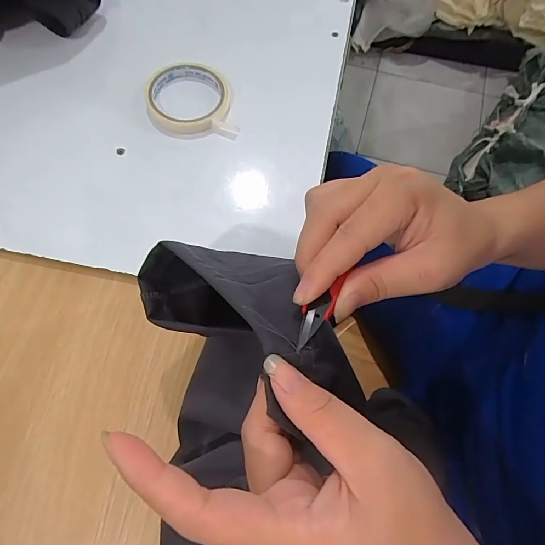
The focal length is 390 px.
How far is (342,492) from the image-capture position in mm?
153

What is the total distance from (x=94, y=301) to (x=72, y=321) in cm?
2.5

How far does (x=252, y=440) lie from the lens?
172mm

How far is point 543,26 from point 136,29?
1374mm

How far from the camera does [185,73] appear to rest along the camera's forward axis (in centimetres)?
44.8

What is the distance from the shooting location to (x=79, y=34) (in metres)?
0.478

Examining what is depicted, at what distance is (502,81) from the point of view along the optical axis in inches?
58.75

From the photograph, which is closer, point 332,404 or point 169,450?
point 332,404

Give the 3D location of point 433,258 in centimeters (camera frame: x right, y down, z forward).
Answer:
(8.3, -0.7, 20.1)

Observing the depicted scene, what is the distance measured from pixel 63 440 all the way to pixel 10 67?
1.527 ft

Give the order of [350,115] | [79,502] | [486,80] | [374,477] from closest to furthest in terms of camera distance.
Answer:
[374,477]
[79,502]
[350,115]
[486,80]

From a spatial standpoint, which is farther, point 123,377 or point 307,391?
point 123,377

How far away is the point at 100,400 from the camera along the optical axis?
1.091ft

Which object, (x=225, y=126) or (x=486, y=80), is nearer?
(x=225, y=126)

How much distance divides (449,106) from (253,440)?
5.067 feet

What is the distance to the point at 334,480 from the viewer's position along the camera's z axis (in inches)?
6.24

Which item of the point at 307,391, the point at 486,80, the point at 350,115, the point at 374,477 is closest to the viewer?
the point at 374,477

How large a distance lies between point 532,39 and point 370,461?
1655 millimetres

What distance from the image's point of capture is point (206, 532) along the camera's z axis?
136mm

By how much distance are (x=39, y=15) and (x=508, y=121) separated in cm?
102.5

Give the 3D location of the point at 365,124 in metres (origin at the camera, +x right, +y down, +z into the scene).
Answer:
(0.326, -0.515, 1.361)

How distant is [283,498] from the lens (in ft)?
0.495

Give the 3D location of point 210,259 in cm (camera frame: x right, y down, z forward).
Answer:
(-4.1, -0.9, 26.0)
